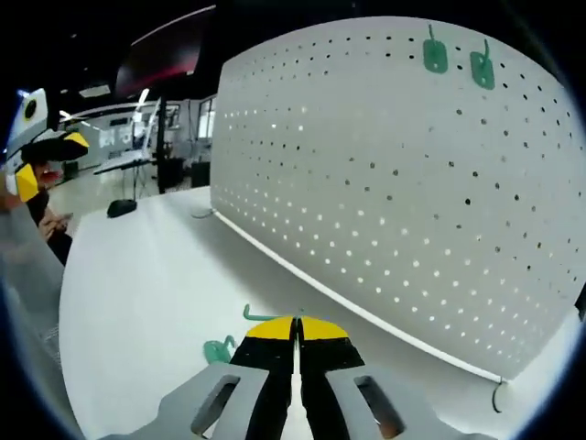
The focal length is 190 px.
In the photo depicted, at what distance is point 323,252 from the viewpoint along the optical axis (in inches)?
9.88

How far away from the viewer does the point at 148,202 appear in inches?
18.03

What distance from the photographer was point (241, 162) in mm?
328

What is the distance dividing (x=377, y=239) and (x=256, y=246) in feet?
0.726

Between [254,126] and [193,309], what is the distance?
284 mm

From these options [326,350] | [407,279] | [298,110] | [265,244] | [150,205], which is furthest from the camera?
[150,205]

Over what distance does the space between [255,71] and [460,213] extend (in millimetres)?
356

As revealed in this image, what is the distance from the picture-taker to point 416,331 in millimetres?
180

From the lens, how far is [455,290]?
143 mm

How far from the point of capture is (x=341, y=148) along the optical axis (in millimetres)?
199

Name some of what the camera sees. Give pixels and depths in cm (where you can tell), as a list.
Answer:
- green hook [222, 347]
- white pegboard [413, 184]: 15.7 cm

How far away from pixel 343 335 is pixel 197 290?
8.55 inches

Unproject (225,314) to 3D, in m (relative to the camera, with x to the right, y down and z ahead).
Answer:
(-0.084, 0.104, 0.203)

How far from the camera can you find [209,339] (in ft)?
0.547

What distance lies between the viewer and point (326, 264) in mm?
253

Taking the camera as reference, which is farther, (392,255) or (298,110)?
(298,110)

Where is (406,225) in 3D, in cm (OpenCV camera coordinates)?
(10.9, -0.1, 17.2)

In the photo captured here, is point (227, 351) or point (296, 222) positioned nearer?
point (227, 351)
